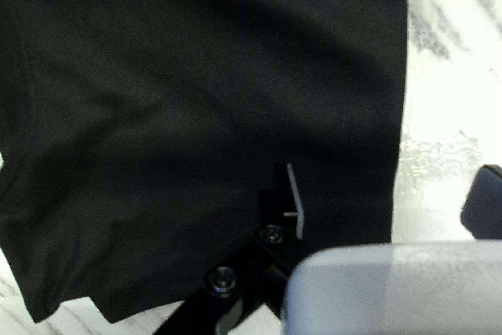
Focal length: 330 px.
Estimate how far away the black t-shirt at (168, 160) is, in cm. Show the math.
Actual span ≈ 26.0 cm
Endpoints: (3, 160), (396, 160)
Apparent span = 396 - 3 = 393 px
Distance from the camera = focal length · actual span / apparent span = 330 · 26.0 / 393 = 21.8 cm
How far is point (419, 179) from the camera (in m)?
0.202
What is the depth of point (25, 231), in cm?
25.3
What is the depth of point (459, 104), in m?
0.178
